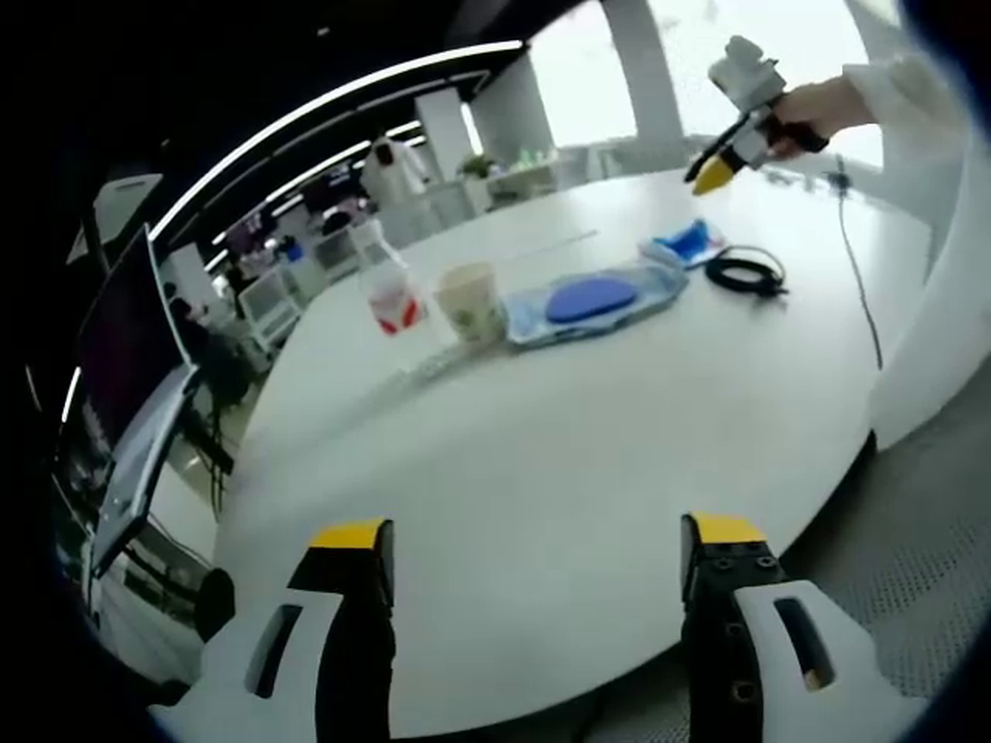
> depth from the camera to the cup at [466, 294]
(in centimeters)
The cup at [466, 294] sits 32.2 cm from the camera.
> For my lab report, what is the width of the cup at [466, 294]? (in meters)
In reality, the cup at [466, 294] is 0.062 m wide.
